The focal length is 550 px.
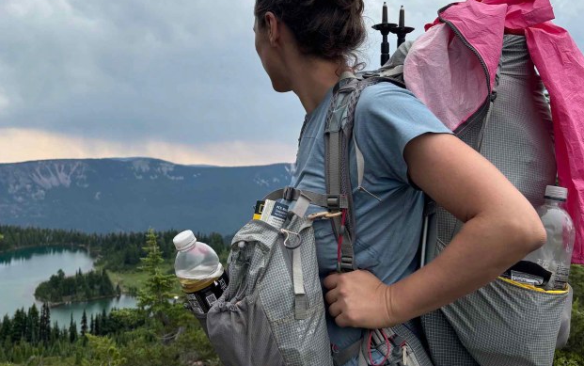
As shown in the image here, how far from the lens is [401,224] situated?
1889 mm

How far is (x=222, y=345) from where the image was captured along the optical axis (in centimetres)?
190

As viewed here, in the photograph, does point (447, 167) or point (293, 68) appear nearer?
point (447, 167)

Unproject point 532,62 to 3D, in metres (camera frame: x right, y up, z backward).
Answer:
(0.89, 0.45, -2.08)

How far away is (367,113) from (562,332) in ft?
3.73

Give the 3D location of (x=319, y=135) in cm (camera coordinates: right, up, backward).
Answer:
(9, 16, -190)

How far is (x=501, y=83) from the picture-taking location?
2.03m

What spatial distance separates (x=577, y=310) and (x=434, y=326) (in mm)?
9856

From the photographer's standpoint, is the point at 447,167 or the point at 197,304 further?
the point at 197,304

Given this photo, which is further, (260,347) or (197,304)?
(197,304)

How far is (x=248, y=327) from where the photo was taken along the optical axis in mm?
1832

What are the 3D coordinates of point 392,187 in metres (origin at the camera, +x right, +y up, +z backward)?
(0.33, -0.02, -1.81)

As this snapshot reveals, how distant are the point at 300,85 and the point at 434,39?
0.51 metres

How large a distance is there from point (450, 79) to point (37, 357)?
74801mm

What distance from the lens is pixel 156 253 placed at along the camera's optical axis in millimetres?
35606

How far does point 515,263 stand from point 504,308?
7.4 inches

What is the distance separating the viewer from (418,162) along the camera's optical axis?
166 cm

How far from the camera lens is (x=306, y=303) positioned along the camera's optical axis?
1775mm

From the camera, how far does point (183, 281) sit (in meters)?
2.15

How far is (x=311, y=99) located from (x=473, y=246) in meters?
0.83

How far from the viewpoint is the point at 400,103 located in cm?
171
